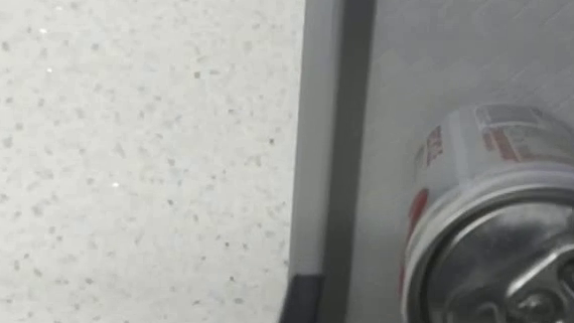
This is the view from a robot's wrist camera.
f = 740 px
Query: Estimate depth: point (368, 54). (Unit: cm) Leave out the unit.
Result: 23.9
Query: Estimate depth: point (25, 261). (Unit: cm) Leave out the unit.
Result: 27.8
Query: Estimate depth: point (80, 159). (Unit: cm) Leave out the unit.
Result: 26.6
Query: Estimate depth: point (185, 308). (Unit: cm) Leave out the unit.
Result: 27.2
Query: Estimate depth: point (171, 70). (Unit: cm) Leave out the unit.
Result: 25.4
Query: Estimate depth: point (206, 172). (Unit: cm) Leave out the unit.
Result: 25.9
